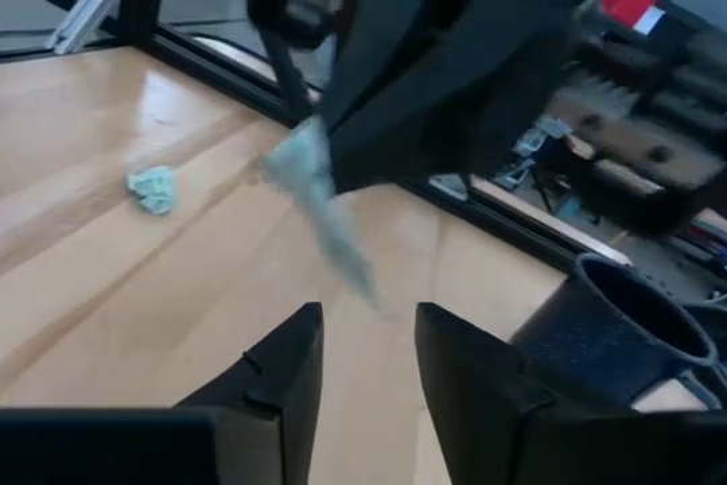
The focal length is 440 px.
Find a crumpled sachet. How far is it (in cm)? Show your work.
Pixel: (155, 189)
Edges: (130, 193), (176, 188)
Apparent size = √((176 − 130)² + (193 − 188)²) = 46 px
Physical size ≈ 3.1 cm
Depth = focal length × physical size / apparent size = 440 × 3.1 / 46 = 29.7 cm
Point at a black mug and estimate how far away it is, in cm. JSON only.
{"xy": [626, 324], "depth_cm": 26.6}
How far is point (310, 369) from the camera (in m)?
0.078
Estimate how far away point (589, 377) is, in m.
0.287
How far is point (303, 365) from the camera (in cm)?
7.2
